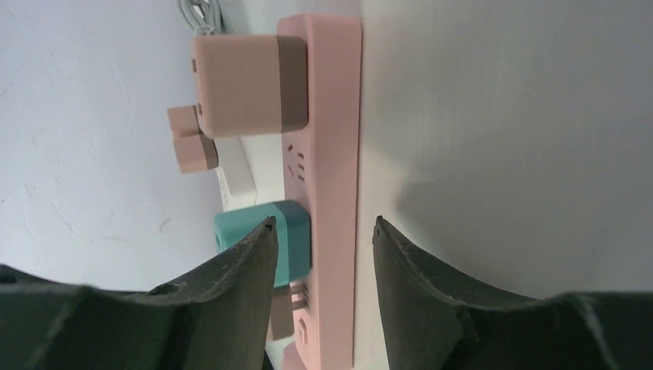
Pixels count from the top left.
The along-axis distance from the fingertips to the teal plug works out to 8 millimeters.
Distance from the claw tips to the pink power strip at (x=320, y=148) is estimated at 36 millimeters.
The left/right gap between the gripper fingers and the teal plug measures 45 millimeters left.
